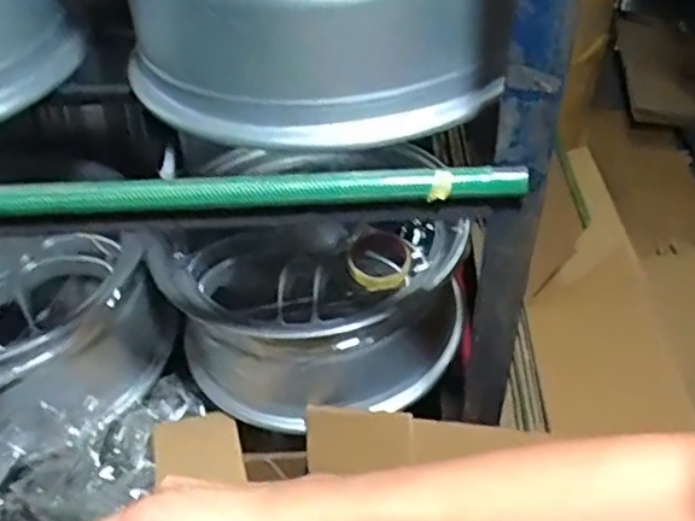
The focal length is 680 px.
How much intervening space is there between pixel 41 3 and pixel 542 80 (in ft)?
1.899

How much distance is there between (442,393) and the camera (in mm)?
1086

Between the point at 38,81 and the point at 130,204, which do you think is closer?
the point at 130,204

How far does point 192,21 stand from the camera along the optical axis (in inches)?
23.79

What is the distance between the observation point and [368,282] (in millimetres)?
912

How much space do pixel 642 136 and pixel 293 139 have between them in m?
2.363

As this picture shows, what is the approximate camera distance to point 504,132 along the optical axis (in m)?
0.532

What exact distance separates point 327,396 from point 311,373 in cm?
6.8

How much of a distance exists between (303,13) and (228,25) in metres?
0.068

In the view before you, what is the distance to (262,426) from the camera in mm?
1007

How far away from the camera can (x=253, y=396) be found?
0.998 m

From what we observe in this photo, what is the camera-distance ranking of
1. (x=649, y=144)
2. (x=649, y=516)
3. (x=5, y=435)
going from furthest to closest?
1. (x=649, y=144)
2. (x=5, y=435)
3. (x=649, y=516)

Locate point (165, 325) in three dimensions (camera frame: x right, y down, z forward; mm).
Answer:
(-303, 108, 1156)

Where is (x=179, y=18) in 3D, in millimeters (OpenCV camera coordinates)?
(-150, -216, 615)

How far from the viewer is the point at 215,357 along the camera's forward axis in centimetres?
104.1

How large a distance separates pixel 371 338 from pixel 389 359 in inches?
3.28

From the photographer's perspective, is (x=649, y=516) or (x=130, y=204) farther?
(x=130, y=204)

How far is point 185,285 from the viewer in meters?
0.983

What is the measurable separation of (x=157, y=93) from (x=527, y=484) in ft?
1.716

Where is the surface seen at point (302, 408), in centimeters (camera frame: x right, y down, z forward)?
(-6.5, 21.5, 99.4)

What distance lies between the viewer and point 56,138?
3.960ft

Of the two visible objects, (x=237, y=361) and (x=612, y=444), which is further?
(x=237, y=361)

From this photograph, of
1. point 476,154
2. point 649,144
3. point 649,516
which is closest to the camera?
point 649,516
